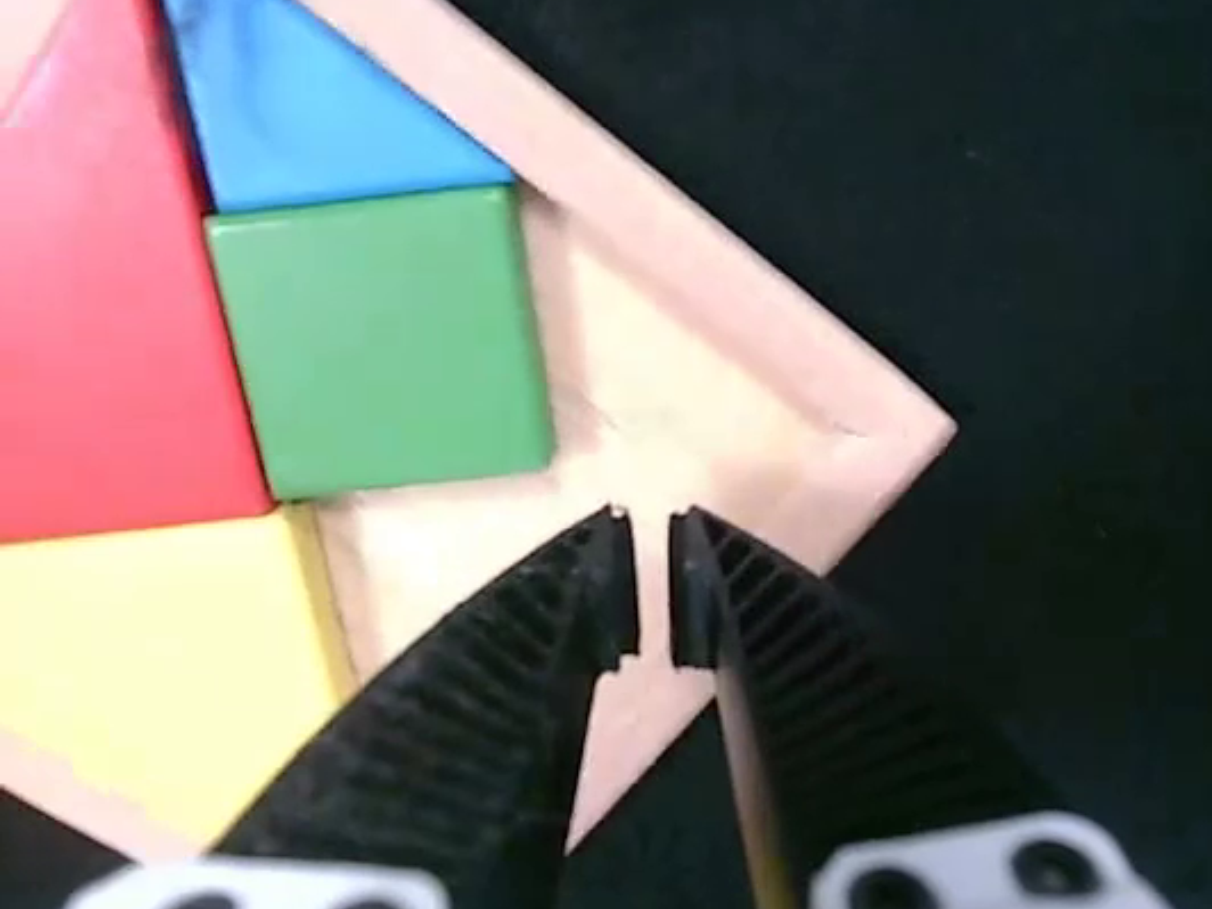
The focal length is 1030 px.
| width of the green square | 3.7 cm |
